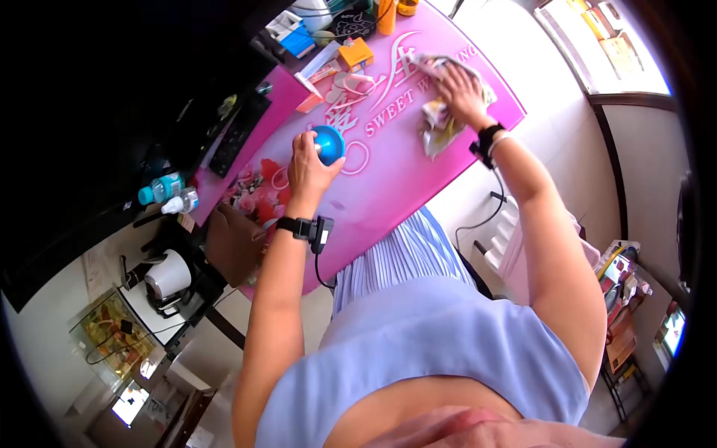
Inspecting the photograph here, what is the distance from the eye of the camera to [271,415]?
15.1 cm

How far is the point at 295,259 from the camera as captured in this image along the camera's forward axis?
1.233 ft

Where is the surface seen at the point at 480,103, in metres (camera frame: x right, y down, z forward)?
(0.292, -0.276, 0.380)

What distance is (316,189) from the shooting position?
393 mm

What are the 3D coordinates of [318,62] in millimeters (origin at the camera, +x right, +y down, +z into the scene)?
(-59, -357, 391)

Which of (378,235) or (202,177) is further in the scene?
(378,235)

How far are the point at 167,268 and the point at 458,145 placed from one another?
88.1 centimetres

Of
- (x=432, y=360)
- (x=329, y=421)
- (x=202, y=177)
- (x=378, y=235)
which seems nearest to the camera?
(x=329, y=421)

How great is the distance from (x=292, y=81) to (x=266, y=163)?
27.8 centimetres

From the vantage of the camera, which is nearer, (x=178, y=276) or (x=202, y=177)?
(x=202, y=177)

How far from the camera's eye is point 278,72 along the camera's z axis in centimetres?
27.1

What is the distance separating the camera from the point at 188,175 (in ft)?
1.15

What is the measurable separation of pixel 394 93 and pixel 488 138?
0.732 ft

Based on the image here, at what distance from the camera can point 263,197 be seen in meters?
0.56

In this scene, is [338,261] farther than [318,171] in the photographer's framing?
Yes

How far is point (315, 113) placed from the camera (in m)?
0.47

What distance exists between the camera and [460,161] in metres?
0.45

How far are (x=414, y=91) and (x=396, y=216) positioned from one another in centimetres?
29.6

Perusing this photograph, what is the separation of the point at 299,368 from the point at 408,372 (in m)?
0.10

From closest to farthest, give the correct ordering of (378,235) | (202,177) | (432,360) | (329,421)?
(329,421) < (432,360) < (202,177) < (378,235)

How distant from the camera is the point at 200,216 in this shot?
378 millimetres

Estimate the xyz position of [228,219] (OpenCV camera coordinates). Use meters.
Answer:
(-0.306, -0.027, 0.546)

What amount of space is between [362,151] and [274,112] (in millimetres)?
237
